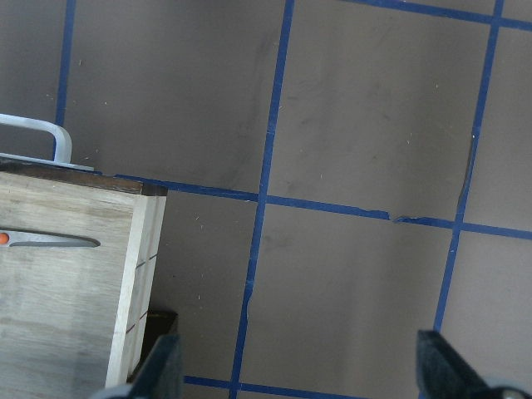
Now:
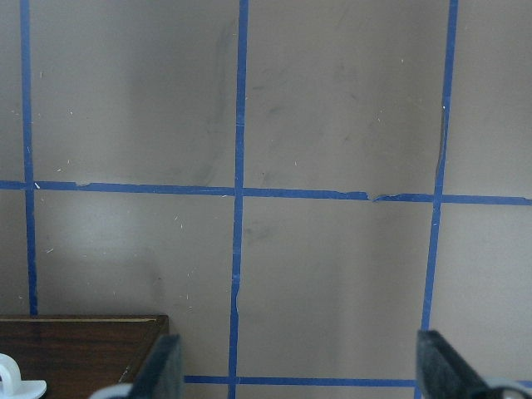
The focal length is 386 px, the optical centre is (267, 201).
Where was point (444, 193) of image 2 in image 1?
[464, 221]
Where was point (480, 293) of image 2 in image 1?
[490, 324]
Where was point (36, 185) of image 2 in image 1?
hidden
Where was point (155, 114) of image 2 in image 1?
[188, 113]
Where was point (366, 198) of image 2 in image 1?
[387, 218]
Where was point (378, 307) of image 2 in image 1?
[388, 327]
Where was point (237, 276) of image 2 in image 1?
[251, 282]
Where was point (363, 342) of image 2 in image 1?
[369, 361]
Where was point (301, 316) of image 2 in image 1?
[310, 328]
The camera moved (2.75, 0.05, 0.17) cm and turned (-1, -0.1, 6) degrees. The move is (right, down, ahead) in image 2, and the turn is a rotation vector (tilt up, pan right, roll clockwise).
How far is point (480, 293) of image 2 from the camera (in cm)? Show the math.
Match in image 1: (490, 324)
Lens distortion: small
With the camera's turn undone = (490, 324) rotated by (1, 0.1, -6) degrees = (501, 293)
Disparity in x = 501 - 480 = 21 px
Pixels from centre = 501 - 267 = 234 px
Depth = (focal length × move right - pixels from centre × move ahead) / disparity = (386 × 2.75 - 234 × 0.17) / 21 = (1061.5 - 39.78) / 21 = 1021.72 / 21 = 48.7 cm
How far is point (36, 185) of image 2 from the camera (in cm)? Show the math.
Match in image 1: hidden, so can't triangulate
Depth ≈ 44.8 cm
